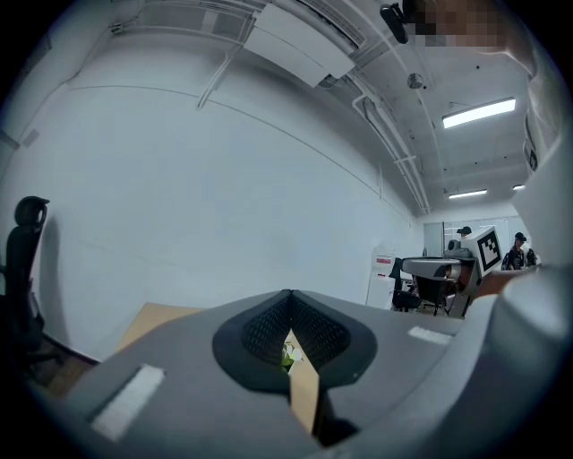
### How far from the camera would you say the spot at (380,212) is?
The depth is 184.9 cm.

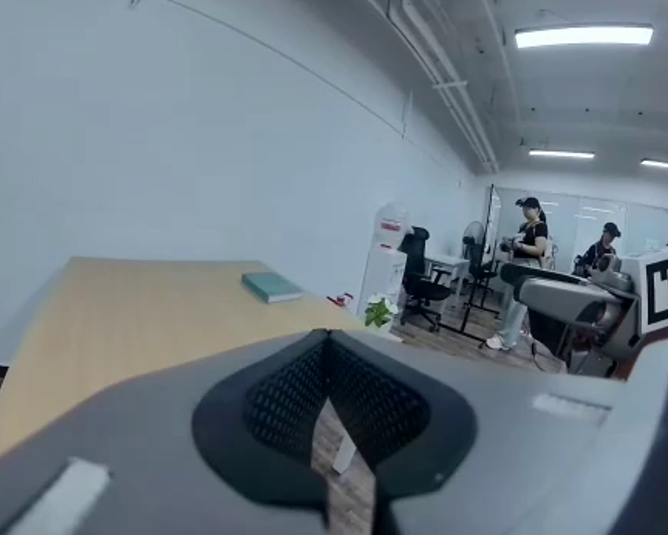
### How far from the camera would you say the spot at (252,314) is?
The depth is 73.8 cm.

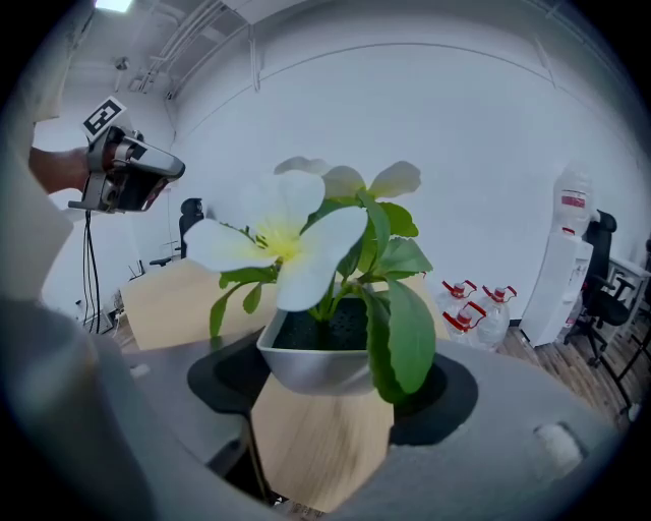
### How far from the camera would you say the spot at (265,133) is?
The depth is 96.1 cm.

